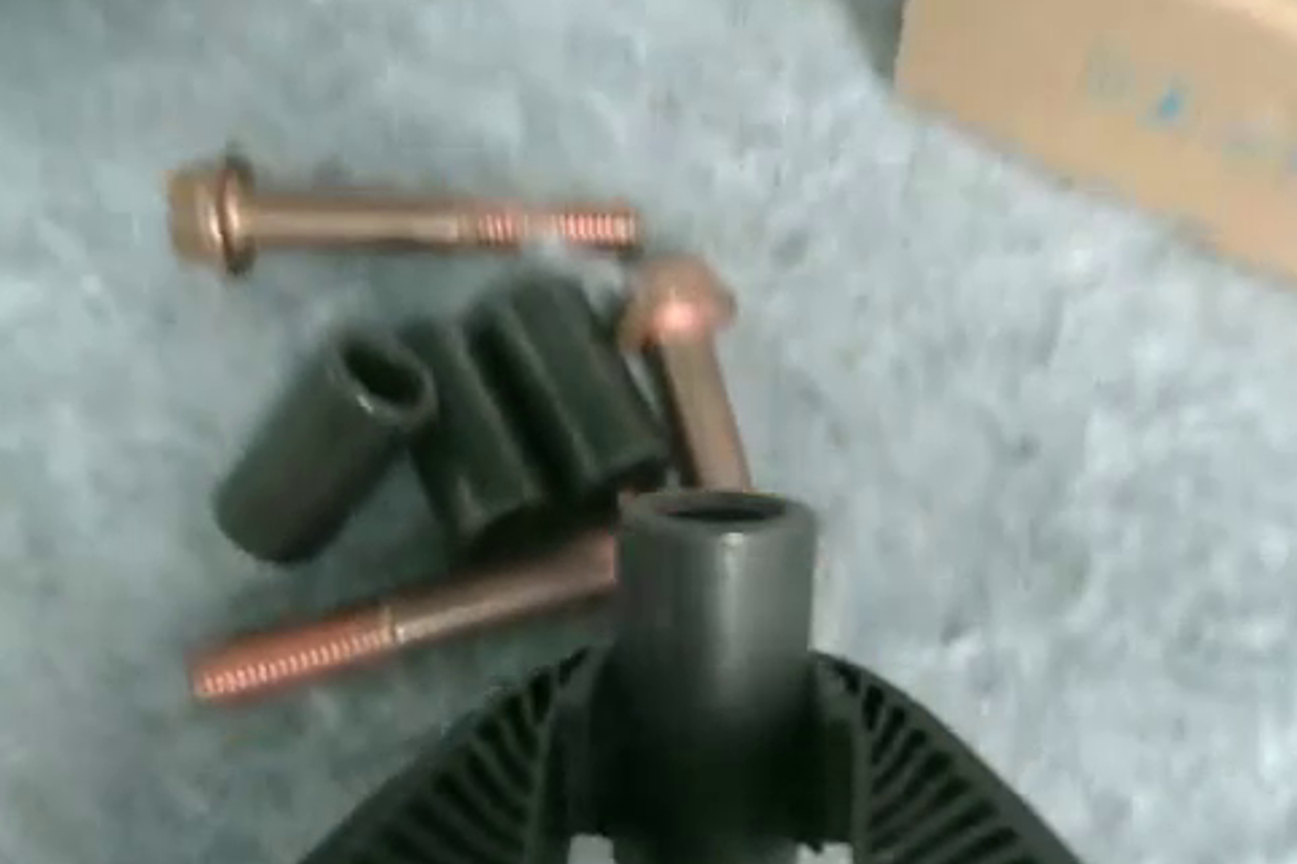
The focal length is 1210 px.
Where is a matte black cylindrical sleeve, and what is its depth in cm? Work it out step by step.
Pixel: (351, 410)
Opposite edges: (242, 549), (402, 347)
Size in the image = √((402 − 242)² + (549 − 347)²) = 258 px
Actual size ≈ 3.7 cm
Depth = focal length × actual size ÷ size in the image = 1210 × 3.7 ÷ 258 = 17.4 cm
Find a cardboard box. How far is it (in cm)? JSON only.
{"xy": [1134, 4], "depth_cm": 17.5}
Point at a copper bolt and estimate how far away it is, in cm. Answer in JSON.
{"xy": [219, 219], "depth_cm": 19.1}
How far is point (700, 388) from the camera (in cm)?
18.6
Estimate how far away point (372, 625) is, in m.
0.173
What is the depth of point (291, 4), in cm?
21.9
